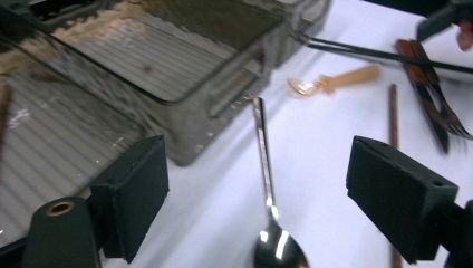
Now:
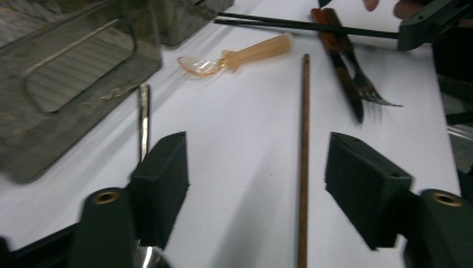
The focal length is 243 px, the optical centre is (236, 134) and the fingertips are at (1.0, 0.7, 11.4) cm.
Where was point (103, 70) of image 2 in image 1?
[240, 88]
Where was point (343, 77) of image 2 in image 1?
[428, 108]
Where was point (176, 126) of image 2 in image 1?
[286, 136]
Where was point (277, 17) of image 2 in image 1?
[365, 45]
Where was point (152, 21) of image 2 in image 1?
[273, 50]
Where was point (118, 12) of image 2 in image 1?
[260, 47]
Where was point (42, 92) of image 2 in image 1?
[214, 103]
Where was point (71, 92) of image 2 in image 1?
[225, 103]
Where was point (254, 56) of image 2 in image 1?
[347, 82]
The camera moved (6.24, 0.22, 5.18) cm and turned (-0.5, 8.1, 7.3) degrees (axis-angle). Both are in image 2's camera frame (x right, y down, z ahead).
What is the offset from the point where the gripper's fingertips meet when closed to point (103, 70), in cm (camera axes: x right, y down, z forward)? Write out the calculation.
Same point in image 1: (240, 88)
Lens distortion: small
Corrected for the turn = (240, 88) rotated by (0.5, -8.1, -7.3) degrees = (199, 87)
Parallax in x = 199 - 103 = 96 px
Pixels from centre = 199 - 236 = -37 px
Depth = (focal length · move right - pixels from centre · move ahead) / parallax = (243 · 6.24 - (-37) · 5.18) / 96 = (1516.32 - (-191.66)) / 96 = 1707.98 / 96 = 17.8 cm
Right of the camera ≈ -9.9 cm
Down from the camera ≈ -4.7 cm
From the fingertips = (right, down, depth) - fingertips = (-9.9, -4.7, 17.8) - (1.0, 0.7, 11.4) = (-10.9, -5.4, 6.4) cm
Would closing now pinch that exact spot? no
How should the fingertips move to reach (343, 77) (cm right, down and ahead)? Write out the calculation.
Same point in image 1: (428, 108)
Lens distortion: small, but the point shifts too little to triangulate reliably
Estimated depth ≈ 23.8 cm
Right of the camera = (x - centre x) · depth / focal length = (343 - 236) · 23.8 / 243 = 10.5 cm
Down from the camera = (y - centre y) · depth / focal length = (77 - 134) · 23.8 / 243 = -5.6 cm
From the fingertips = (right, down, depth) - fingertips = (10.5, -5.6, 23.8) - (1.0, 0.7, 11.4) = (9.5, -6.3, 12.4) cm
Would closing now pinch that exact spot? no
